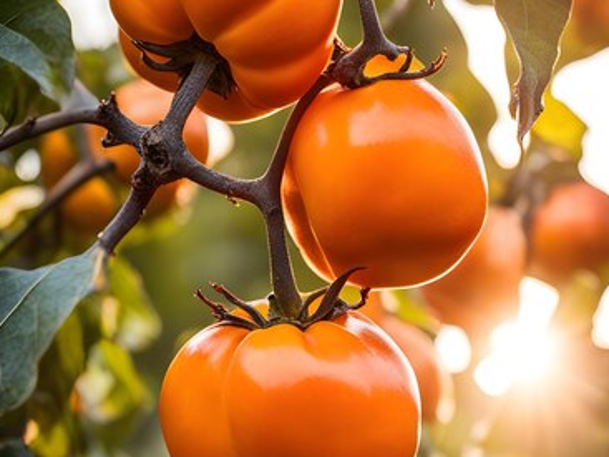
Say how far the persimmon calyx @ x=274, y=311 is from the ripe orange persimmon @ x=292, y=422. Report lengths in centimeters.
5.0 cm.

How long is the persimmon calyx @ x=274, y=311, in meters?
0.047 m.

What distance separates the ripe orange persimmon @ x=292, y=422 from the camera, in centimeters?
47.1 cm.

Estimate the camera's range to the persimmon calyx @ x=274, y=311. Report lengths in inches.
20.1 in.

